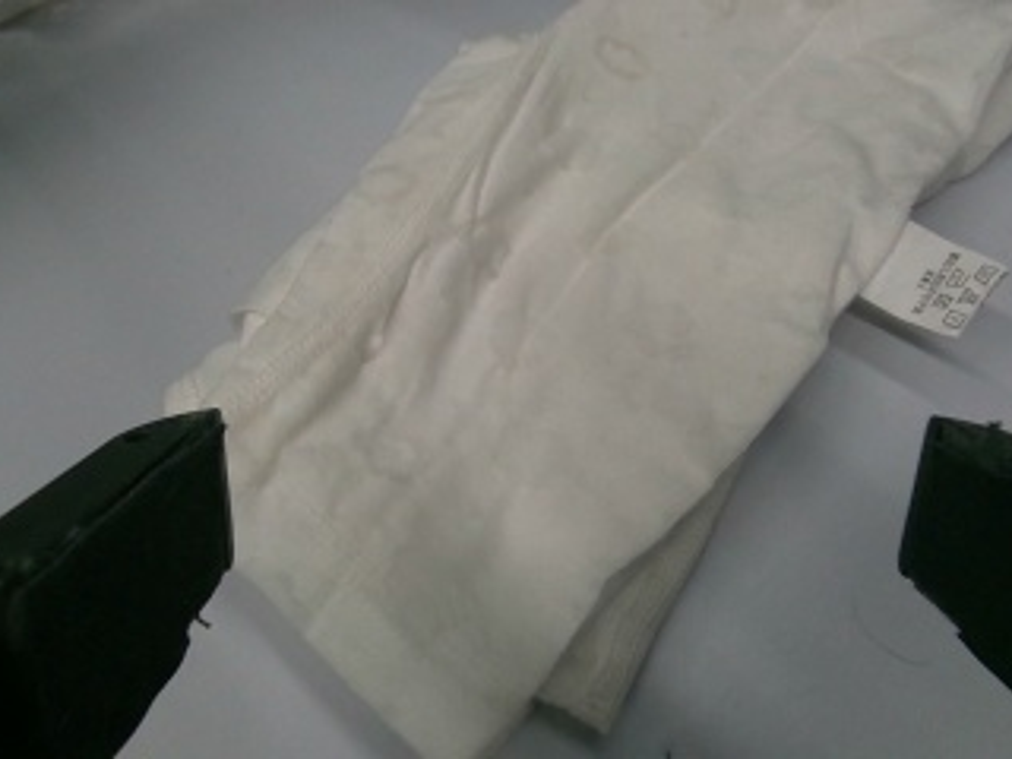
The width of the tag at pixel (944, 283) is 22 millimeters.
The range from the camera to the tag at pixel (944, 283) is 154 millimeters.
